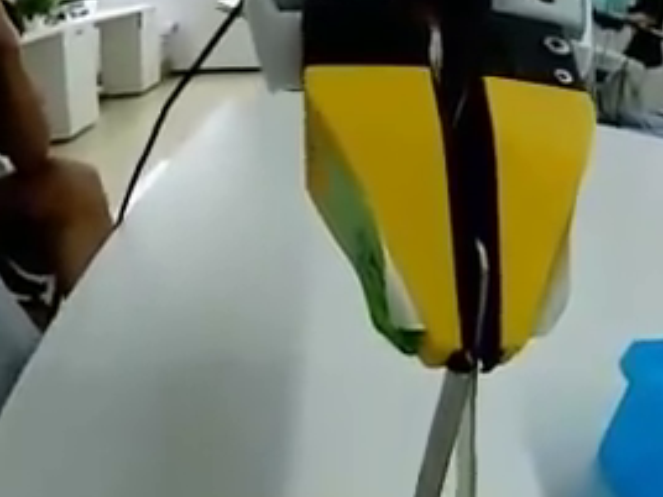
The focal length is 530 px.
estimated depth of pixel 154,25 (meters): 3.80
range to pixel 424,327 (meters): 0.07
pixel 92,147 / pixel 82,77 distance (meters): 0.58
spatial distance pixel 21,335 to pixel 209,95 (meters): 3.77
